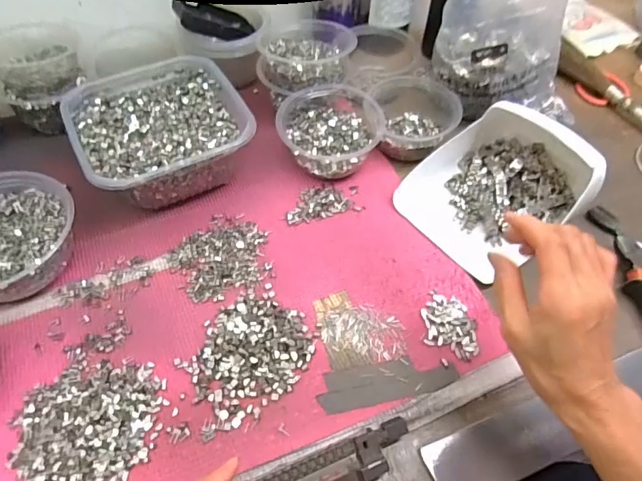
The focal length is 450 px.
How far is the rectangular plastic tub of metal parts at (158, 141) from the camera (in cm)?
51.1
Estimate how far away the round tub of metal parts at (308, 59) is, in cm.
55.8
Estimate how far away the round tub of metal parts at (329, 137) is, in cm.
53.1
